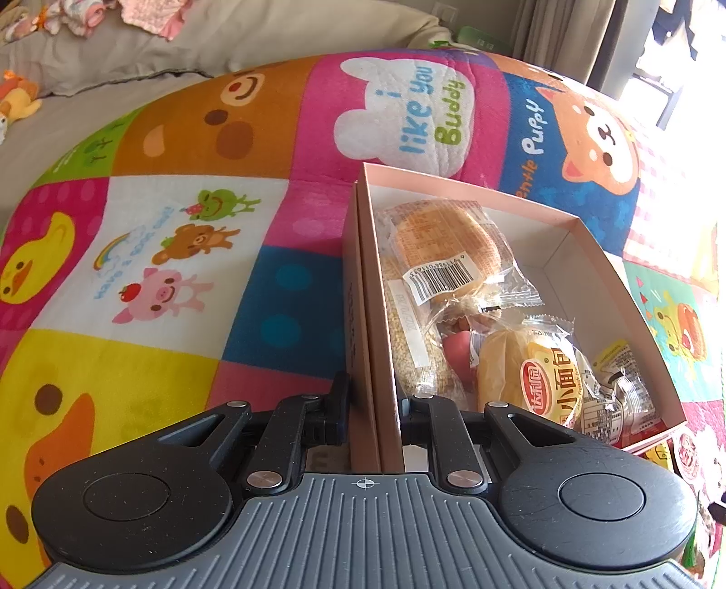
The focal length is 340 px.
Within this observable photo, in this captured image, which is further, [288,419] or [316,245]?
[316,245]

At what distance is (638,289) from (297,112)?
0.43 meters

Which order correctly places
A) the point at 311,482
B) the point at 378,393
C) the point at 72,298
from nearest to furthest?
the point at 311,482, the point at 378,393, the point at 72,298

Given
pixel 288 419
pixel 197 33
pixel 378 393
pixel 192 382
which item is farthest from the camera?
pixel 197 33

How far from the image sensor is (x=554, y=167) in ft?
0.98

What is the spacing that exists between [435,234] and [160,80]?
0.91 meters

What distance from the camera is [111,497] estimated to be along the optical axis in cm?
4.5

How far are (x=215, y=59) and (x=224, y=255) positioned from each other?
80.9 cm

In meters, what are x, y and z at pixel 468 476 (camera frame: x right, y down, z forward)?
(0.022, 0.036, 0.061)

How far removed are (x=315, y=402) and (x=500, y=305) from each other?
4.81 inches

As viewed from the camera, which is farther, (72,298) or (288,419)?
(72,298)

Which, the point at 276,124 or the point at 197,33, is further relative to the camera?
the point at 197,33

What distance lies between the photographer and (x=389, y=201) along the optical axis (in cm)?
22.2

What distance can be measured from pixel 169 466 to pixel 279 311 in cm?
14.7

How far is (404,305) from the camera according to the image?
179mm

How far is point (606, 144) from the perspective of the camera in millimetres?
291

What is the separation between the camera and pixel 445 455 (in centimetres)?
7.0

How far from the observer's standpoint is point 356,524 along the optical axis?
0.05 meters

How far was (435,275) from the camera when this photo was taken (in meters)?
0.18

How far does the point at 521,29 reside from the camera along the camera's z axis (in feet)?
1.98

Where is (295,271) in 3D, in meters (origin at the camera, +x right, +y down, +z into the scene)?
(-0.045, -0.019, 0.225)

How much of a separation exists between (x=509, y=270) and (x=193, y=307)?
19.3 cm

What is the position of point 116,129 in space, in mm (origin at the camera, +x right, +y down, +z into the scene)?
(-277, -192, 274)
